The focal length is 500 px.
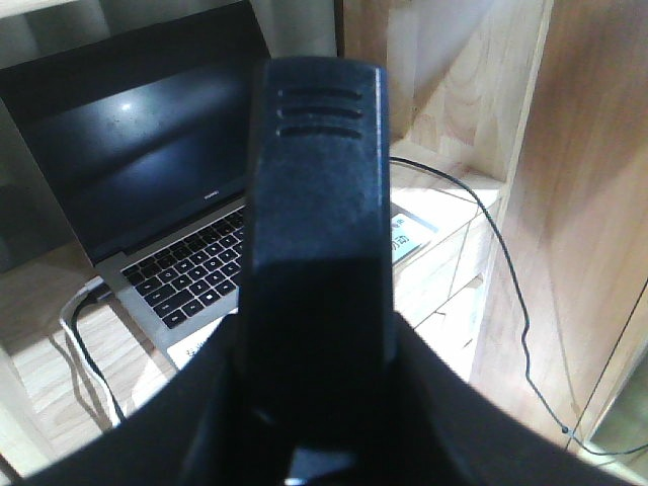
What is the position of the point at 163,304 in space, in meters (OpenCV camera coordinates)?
(-0.145, 0.085, 0.500)

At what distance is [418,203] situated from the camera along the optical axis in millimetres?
622

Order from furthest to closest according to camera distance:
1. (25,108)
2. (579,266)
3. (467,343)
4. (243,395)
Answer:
(467,343)
(579,266)
(25,108)
(243,395)

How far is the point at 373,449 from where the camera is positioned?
2.59 inches

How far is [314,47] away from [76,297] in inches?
22.06

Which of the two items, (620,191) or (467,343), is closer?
(620,191)

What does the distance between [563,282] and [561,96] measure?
0.970ft

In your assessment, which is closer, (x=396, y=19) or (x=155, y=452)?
(x=155, y=452)

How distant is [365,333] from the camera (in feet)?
0.281

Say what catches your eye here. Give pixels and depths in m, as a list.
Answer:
- stapler (319,204): 0.091 m
- open laptop (152,152): 0.576 m

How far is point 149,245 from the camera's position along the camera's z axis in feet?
1.867

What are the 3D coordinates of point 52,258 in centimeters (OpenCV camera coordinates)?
(-30.0, 4.6, 58.9)

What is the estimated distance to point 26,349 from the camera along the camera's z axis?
483 millimetres

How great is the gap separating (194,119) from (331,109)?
21.04 inches

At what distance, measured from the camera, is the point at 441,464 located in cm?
6.4

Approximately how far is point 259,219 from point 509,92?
569 millimetres

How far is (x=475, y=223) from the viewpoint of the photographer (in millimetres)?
632

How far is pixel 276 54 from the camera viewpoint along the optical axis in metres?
0.801
